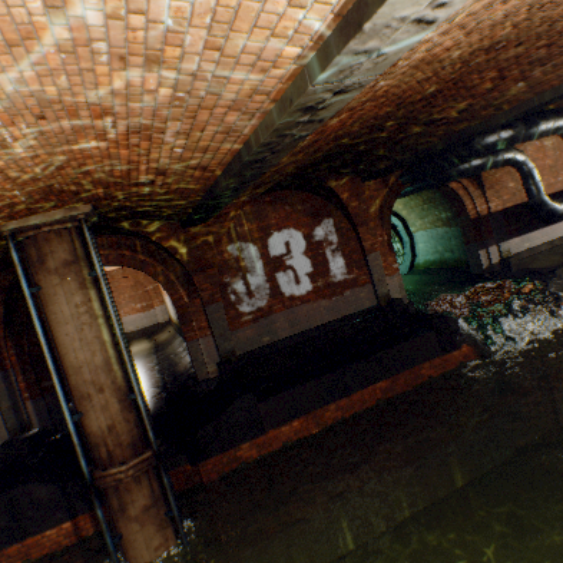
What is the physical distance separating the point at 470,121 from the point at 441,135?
2.78ft

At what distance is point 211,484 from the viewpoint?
10260 millimetres

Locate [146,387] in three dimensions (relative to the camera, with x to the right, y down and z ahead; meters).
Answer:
(-4.59, 3.63, 16.29)

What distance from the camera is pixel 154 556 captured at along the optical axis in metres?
7.98

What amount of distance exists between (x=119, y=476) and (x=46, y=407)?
459cm

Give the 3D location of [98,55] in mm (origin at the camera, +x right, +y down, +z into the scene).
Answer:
(-1091, -1363, 2776)

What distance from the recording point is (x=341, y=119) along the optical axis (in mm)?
5954

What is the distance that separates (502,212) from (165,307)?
2272cm

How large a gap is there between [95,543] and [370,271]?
946cm

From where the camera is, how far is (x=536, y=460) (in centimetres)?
1261

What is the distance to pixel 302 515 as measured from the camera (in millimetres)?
10884

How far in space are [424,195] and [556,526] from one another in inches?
454

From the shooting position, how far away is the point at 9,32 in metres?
2.41

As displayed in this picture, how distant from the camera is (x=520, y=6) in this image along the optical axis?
3.87 meters

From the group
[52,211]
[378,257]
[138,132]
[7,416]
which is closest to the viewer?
[138,132]

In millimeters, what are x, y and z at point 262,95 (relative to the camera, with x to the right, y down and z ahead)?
(-135, -1456, 3537)

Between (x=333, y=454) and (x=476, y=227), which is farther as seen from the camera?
(x=476, y=227)

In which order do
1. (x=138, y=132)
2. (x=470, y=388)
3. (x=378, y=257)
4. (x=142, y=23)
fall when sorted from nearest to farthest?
(x=142, y=23) < (x=138, y=132) < (x=470, y=388) < (x=378, y=257)

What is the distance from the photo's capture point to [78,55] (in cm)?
275

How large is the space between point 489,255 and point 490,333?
11.8 ft

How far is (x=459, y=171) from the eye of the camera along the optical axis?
12.6 metres

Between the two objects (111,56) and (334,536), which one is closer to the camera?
(111,56)

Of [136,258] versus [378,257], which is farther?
[378,257]
